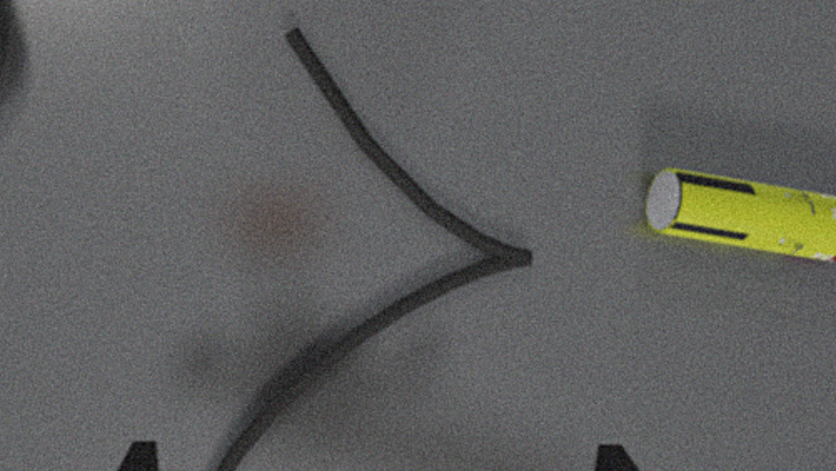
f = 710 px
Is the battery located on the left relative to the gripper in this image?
No

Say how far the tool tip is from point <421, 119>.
12 cm

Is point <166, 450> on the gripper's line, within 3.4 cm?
No

